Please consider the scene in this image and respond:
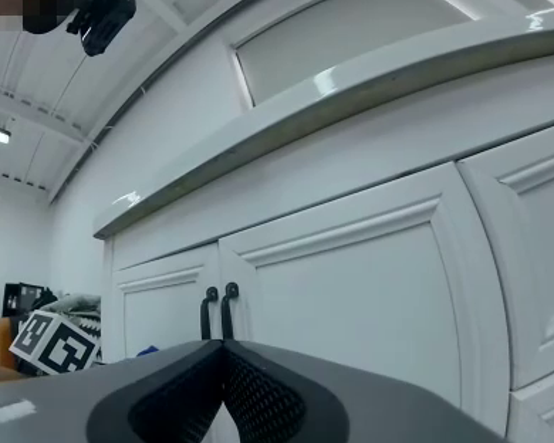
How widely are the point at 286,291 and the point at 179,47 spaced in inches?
88.12

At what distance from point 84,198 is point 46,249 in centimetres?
174.3

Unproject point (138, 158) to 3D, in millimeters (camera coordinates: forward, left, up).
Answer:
(1411, 1057, 516)

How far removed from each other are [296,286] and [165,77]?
2278mm

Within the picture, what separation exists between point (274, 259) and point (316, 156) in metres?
0.13

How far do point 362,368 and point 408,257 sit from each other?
11.2 cm

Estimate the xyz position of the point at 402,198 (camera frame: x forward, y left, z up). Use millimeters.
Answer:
(208, -126, 23)

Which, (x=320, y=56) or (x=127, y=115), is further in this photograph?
(x=127, y=115)

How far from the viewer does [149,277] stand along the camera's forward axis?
314 millimetres

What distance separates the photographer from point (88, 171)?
1.98m

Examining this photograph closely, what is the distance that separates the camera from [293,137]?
0.27 m

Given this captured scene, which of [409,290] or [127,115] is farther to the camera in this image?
[127,115]

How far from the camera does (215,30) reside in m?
1.51

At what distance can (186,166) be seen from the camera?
28.6cm

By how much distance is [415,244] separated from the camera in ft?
0.65

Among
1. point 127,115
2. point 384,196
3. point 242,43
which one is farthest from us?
point 127,115

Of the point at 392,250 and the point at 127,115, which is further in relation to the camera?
the point at 127,115

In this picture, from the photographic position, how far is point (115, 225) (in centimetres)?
35.9

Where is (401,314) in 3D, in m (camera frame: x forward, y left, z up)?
(0.185, -0.118, -0.083)

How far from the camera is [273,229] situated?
9.94 inches

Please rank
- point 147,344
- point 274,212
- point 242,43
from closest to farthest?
point 274,212, point 147,344, point 242,43

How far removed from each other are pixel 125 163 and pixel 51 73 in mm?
1443

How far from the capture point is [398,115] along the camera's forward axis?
230 millimetres
